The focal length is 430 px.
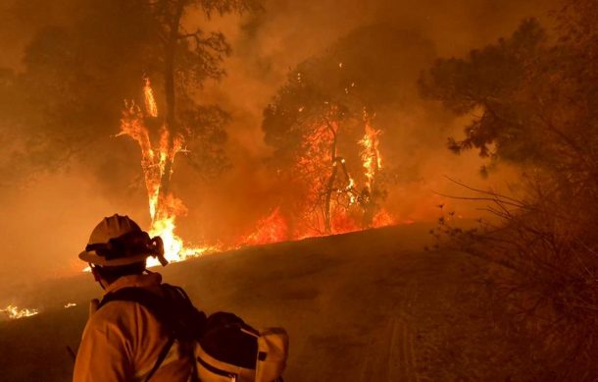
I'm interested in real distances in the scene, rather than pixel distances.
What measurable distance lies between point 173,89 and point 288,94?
17.9 feet

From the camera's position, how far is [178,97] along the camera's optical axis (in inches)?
837

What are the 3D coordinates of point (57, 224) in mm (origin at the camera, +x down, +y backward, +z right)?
(1805, -23078, -13089)

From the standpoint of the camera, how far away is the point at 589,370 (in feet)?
11.5

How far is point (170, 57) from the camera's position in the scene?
18.2 metres

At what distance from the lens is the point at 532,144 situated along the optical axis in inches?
386

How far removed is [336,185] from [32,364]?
1715 cm

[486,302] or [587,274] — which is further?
[486,302]

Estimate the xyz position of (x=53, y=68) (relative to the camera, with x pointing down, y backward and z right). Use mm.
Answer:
(-5109, -17766, -10239)

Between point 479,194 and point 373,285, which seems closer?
point 373,285

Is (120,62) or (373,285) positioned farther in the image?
(120,62)

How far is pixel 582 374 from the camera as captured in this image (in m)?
3.60

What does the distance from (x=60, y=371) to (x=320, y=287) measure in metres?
4.59

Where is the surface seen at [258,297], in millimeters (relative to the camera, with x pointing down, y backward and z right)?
(2054, -8266, -789)

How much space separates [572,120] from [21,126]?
1999cm

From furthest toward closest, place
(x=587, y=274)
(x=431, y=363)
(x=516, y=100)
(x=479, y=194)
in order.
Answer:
1. (x=479, y=194)
2. (x=516, y=100)
3. (x=431, y=363)
4. (x=587, y=274)

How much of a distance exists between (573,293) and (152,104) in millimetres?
17241

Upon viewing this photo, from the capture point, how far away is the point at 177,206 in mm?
17500

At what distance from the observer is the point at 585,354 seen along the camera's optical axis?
3.45 meters

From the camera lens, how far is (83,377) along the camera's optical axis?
1708 mm

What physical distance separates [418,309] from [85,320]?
5.42 metres

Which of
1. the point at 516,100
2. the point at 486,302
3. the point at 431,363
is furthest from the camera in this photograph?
the point at 516,100

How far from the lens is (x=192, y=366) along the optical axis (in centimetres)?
189
